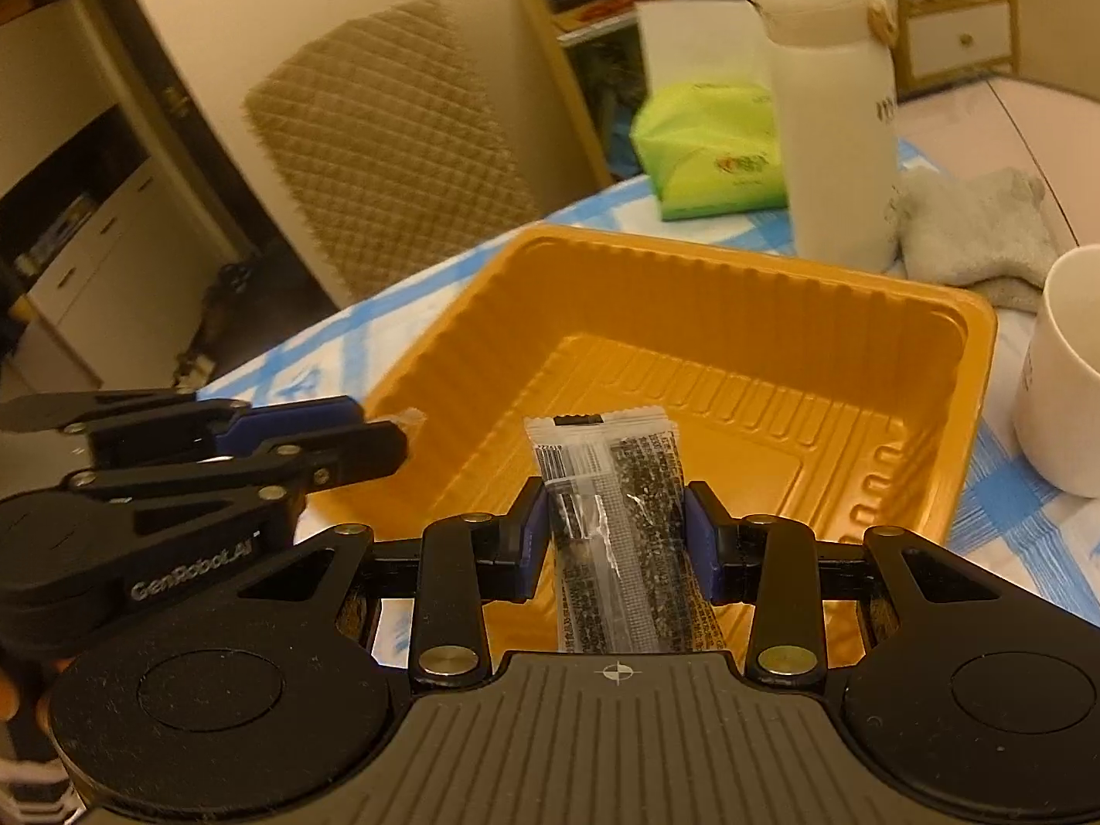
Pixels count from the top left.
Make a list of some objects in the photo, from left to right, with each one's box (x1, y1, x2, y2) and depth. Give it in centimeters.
orange plastic tray: [320, 226, 996, 657], 27.2 cm
green tissue pack: [631, 82, 786, 220], 36.9 cm
gray cloth: [898, 168, 1057, 312], 28.4 cm

